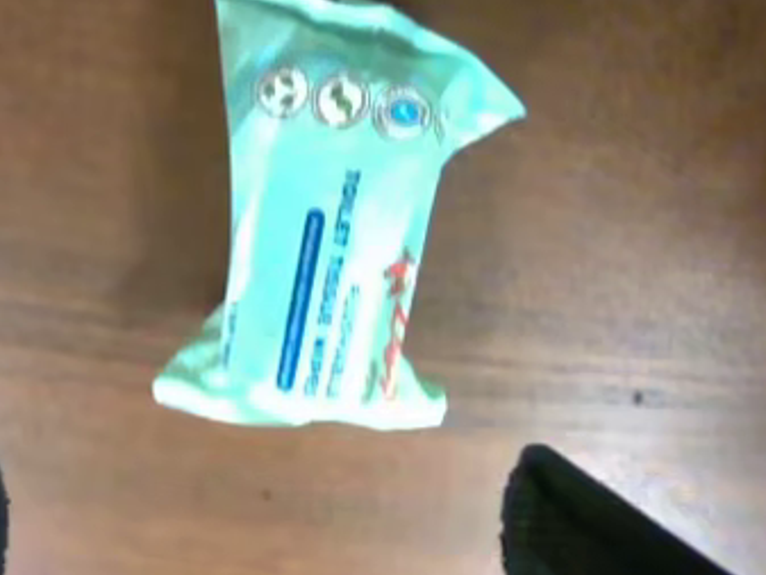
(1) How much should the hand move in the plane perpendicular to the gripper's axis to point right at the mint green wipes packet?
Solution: 20 mm to the right, 25 mm up
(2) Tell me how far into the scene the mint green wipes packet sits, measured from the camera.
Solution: 168 mm
